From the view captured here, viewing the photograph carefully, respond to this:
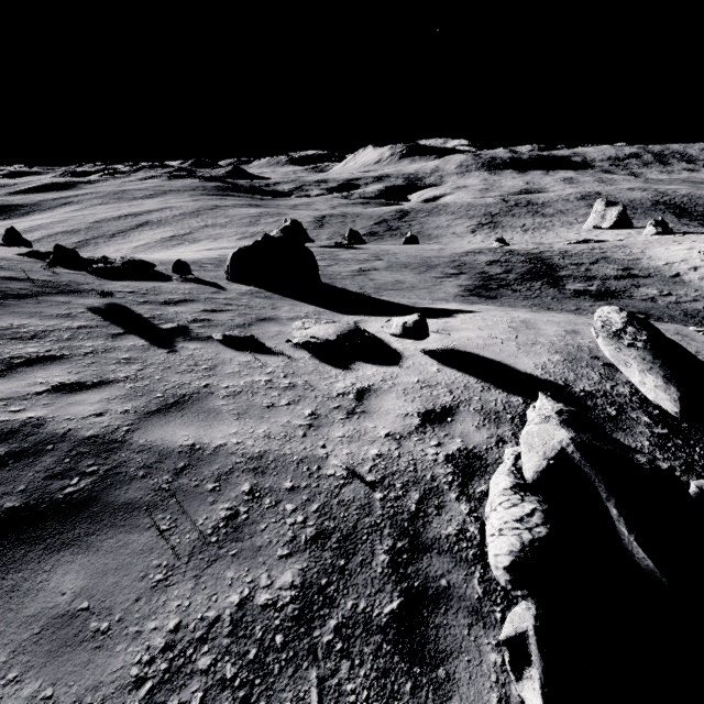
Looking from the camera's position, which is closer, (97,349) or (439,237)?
(97,349)

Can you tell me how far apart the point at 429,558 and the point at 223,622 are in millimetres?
1396

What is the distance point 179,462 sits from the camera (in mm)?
3111

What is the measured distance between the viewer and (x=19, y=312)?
19.6ft

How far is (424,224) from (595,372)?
7069cm

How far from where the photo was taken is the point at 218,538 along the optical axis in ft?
8.37

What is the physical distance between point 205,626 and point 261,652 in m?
0.37

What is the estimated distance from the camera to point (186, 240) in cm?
6525

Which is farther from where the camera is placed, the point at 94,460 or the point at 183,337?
the point at 183,337

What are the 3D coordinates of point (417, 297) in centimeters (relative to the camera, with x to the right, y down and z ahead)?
(250, -208, 1345)

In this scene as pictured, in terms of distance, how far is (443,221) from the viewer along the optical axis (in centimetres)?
7275

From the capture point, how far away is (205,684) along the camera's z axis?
183 centimetres

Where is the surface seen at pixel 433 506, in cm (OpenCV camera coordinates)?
(68, 129, 293)

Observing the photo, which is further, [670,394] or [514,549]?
[670,394]

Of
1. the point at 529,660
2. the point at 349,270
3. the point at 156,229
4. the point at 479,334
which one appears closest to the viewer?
the point at 529,660

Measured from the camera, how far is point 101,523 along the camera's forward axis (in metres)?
2.55

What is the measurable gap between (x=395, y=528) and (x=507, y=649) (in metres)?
1.03

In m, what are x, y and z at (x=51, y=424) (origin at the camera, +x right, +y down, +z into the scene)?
(-2.81, 0.67, 3.29)

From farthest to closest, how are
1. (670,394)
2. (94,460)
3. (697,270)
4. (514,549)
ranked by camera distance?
(697,270) → (670,394) → (94,460) → (514,549)

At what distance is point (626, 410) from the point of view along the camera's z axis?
4477mm

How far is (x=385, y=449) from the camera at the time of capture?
140 inches

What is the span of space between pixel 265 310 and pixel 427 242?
55995mm

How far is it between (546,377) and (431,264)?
649 inches
